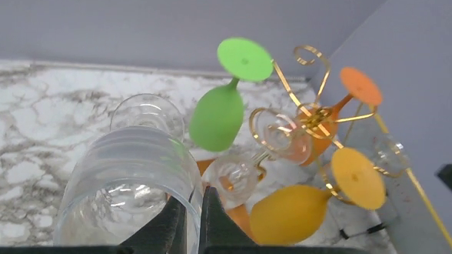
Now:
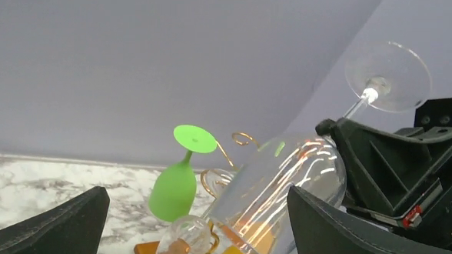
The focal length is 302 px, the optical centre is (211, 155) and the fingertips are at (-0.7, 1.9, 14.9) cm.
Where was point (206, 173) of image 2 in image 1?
[258, 114]
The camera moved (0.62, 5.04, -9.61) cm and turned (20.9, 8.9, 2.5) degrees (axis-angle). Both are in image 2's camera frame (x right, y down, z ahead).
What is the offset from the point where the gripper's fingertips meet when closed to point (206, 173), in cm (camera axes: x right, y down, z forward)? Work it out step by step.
Same point in image 1: (258, 114)
Lens distortion: small
Without the rotation = (258, 114) rotated by (-20.9, -8.9, -2.5) degrees = (211, 225)
Shift in y = 225 - 173 = 52 px
Pixels from centre = 225 - 155 = 70 px
Depth = (focal length * move down - pixels from centre * move ahead) / shift = (302 * 5.04 - 70 * (-9.61)) / 52 = (1522.08 - (-672.7)) / 52 = 2194.78 / 52 = 42.2 cm
Right of the camera = (x - centre x) * depth / focal length = (206 - 211) * 42.2 / 302 = -0.7 cm
Down from the camera = (y - centre y) * depth / focal length = (173 - 155) * 42.2 / 302 = 2.5 cm
Offset = (right, down, depth) - fingertips = (-0.7, 2.5, 42.2) - (-0.7, 1.9, 14.9) = (0.0, 0.6, 27.3) cm
Would the fingertips close on that exact spot? no
